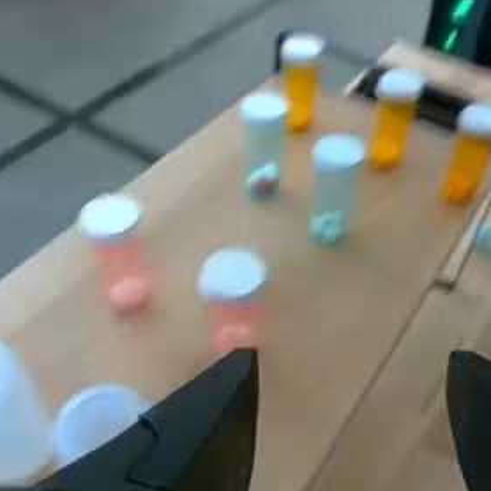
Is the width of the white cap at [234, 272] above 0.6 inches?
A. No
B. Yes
B.
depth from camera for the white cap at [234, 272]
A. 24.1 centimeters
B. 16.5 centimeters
A.
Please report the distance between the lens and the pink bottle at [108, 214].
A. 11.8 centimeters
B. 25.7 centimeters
B.
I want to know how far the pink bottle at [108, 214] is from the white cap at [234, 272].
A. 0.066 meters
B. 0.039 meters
A.
